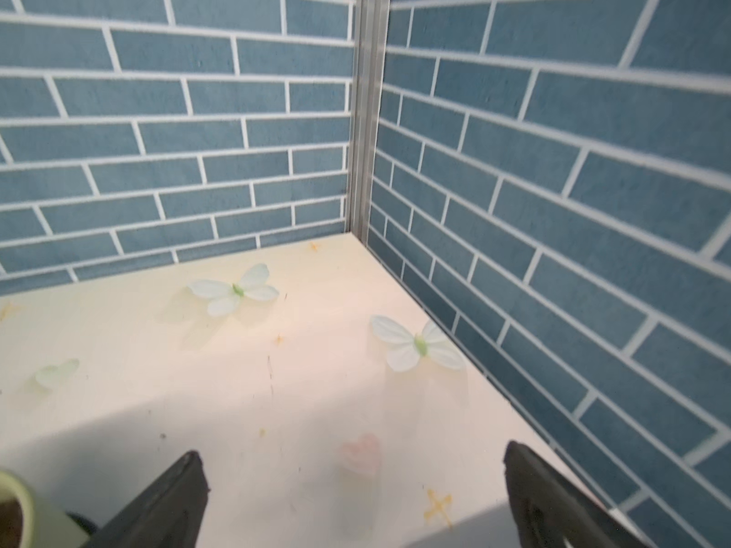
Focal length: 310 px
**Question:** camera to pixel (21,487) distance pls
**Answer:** Somewhere near 12.8 centimeters.

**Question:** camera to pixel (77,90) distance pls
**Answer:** Somewhere near 31.1 centimeters.

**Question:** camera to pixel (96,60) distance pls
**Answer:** Somewhere near 30.7 centimeters.

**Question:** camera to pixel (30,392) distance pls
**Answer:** Somewhere near 26.7 centimeters.

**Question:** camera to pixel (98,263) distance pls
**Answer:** Somewhere near 39.7 centimeters.

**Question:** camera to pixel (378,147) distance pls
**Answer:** Somewhere near 50.0 centimeters.

